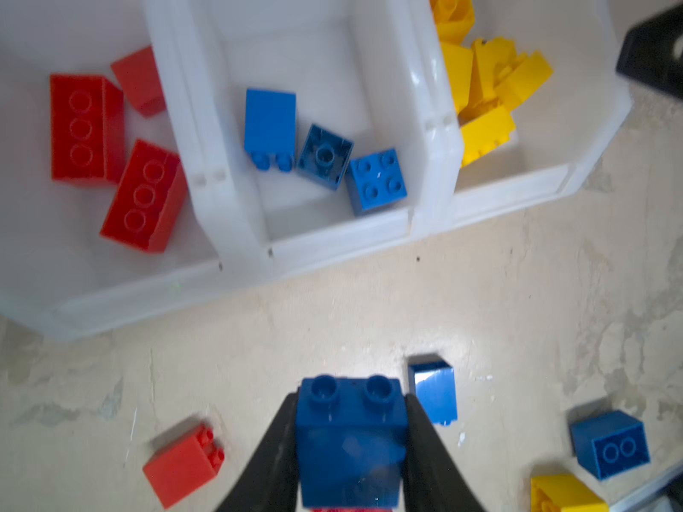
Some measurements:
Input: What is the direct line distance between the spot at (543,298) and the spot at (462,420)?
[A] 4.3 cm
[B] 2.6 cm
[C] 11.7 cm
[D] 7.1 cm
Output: [C] 11.7 cm
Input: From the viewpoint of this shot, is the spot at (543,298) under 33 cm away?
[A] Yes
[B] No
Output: [A] Yes
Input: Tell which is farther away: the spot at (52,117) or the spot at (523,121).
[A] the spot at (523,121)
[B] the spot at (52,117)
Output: [A] the spot at (523,121)
